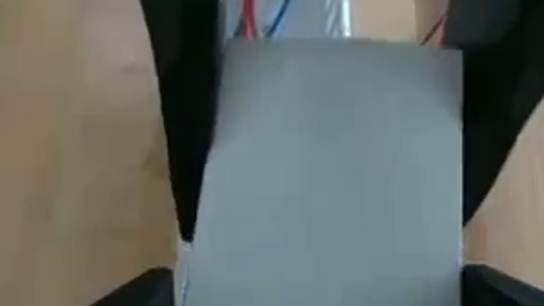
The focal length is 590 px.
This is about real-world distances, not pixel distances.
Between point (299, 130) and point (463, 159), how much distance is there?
31mm

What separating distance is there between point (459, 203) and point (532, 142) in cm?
17.5

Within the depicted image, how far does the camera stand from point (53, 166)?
0.221 meters

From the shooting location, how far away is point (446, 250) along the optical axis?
0.097m

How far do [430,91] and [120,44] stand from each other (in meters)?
0.176

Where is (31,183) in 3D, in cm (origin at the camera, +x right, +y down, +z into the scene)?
(-8.9, 1.1, 21.7)

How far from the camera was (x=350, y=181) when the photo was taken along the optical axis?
0.334 ft

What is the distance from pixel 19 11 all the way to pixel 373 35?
155 millimetres

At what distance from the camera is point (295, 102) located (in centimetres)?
10.7

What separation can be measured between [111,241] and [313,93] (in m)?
0.128

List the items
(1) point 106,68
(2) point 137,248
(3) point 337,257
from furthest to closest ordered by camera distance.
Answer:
(1) point 106,68 → (2) point 137,248 → (3) point 337,257

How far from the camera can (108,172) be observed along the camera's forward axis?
0.730ft

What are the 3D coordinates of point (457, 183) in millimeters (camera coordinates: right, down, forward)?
(31, 5, 99)

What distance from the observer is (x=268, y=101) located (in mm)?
108

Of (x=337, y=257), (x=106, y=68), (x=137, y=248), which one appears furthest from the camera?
(x=106, y=68)

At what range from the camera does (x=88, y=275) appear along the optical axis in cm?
20.2

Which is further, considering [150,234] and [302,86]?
[150,234]

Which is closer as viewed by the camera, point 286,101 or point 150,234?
point 286,101

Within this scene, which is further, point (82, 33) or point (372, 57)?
point (82, 33)

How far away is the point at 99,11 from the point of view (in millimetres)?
258

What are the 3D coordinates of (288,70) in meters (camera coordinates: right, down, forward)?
(0.003, -0.015, 0.110)

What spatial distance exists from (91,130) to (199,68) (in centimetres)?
14.2

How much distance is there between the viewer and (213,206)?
104 mm
